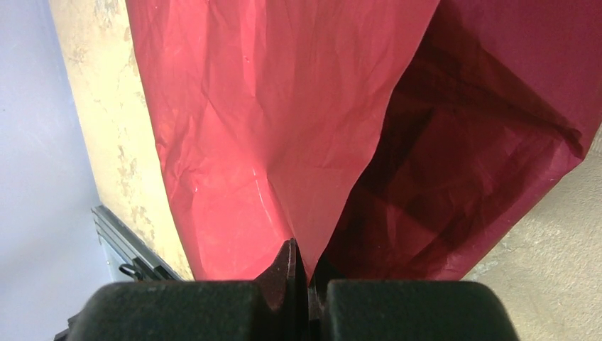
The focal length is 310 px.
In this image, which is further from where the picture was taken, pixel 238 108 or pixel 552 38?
pixel 238 108

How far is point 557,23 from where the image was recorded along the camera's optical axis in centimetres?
11.5

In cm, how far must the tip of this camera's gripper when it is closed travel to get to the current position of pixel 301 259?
3.9

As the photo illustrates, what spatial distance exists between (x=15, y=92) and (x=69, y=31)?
0.147 meters

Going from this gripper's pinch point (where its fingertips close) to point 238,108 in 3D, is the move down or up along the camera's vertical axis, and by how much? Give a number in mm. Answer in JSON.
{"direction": "up", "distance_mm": 72}

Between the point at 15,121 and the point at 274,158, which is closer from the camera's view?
the point at 274,158

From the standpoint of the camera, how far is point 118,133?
0.457m

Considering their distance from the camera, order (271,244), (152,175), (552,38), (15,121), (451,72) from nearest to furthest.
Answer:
(552,38), (451,72), (271,244), (152,175), (15,121)

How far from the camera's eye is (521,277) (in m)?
0.153

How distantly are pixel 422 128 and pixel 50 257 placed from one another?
78.1 centimetres

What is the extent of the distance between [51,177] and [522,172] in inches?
28.90

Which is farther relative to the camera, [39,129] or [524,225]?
[39,129]

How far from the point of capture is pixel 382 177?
16.8 centimetres

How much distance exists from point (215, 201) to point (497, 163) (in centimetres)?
15.0

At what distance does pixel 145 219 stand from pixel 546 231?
50.9 cm

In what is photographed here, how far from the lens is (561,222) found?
135 mm

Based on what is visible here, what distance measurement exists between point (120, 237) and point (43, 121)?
0.248 m

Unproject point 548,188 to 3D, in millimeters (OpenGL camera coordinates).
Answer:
(105, -6, -132)

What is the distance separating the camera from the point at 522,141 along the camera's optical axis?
13.3 centimetres

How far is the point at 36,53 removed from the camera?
1.656ft

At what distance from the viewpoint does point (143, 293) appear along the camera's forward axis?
0.032m

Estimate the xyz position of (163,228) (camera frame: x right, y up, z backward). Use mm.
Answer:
(-209, -79, -449)

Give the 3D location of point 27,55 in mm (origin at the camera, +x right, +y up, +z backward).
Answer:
(-456, 195, -498)

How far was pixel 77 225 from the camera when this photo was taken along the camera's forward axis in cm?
64.8

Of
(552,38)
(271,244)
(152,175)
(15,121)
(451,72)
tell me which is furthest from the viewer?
(15,121)

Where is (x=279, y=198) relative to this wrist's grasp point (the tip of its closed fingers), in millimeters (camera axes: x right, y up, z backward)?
(-11, 24, -4)

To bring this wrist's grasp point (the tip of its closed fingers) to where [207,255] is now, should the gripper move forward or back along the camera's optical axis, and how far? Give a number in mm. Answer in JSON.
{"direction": "forward", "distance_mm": 42}
